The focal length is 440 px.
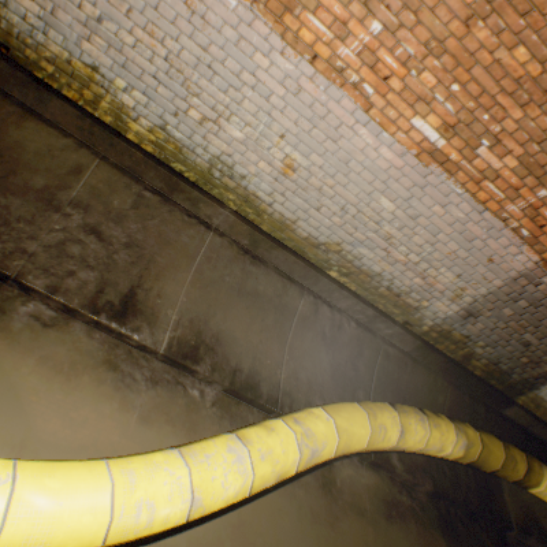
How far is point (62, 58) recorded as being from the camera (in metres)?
3.45

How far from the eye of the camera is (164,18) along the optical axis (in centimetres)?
320

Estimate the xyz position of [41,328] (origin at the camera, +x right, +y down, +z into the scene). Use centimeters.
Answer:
(-171, 40, 322)

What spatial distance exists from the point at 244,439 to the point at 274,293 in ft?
6.20

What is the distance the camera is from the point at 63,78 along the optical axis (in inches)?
141

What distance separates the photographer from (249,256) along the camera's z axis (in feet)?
14.9

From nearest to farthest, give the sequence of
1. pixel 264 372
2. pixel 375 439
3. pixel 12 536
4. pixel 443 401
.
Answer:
pixel 12 536
pixel 375 439
pixel 264 372
pixel 443 401

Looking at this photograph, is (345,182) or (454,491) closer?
(345,182)

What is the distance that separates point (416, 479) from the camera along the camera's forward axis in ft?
16.2

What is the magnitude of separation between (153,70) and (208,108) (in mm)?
534

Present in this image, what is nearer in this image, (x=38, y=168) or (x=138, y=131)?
(x=38, y=168)

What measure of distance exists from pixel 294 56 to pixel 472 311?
139 inches

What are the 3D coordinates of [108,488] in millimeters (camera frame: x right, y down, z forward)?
(-829, 1069, 2266)

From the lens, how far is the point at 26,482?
6.75 feet

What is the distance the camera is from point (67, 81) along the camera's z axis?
359 centimetres

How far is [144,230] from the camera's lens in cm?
401

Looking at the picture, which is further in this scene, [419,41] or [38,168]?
[38,168]

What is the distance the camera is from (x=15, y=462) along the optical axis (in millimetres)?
2115

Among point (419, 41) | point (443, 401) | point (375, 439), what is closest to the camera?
point (419, 41)

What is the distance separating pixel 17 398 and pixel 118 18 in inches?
112

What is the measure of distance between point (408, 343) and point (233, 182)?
2.99m

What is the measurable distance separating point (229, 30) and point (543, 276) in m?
4.01

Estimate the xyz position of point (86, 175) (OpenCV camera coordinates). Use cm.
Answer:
(-166, -88, 380)
